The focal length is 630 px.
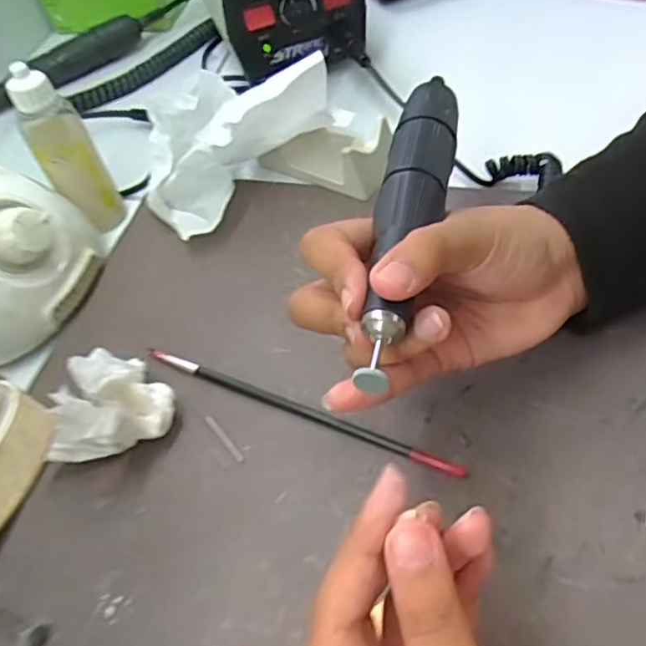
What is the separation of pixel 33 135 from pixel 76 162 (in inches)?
1.01

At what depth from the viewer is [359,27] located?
1.508ft

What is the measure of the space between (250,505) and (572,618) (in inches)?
5.35

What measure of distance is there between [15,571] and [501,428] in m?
0.213

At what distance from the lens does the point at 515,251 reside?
24.4 cm

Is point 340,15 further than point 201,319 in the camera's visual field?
Yes

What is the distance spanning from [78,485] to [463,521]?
188 millimetres

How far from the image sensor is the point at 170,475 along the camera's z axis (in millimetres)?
297

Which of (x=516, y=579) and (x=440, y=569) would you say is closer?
(x=440, y=569)

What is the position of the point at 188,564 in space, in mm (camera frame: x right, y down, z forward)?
(-54, 98, 273)

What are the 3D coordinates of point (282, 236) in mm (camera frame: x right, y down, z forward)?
(-24, -53, 383)

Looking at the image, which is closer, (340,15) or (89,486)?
(89,486)

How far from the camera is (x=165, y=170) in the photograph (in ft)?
1.251

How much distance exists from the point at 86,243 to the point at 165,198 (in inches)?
2.16

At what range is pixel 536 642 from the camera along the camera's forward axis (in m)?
0.233

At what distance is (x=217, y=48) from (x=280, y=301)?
28.9 centimetres

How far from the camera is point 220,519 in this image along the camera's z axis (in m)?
0.282

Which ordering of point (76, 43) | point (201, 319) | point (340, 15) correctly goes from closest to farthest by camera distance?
1. point (201, 319)
2. point (340, 15)
3. point (76, 43)

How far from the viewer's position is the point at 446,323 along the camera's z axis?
0.707 ft

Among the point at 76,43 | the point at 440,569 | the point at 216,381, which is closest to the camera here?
the point at 440,569

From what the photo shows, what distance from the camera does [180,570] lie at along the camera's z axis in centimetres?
27.3

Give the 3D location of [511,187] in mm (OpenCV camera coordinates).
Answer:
(115, -83, 374)

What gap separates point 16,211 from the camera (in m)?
0.328
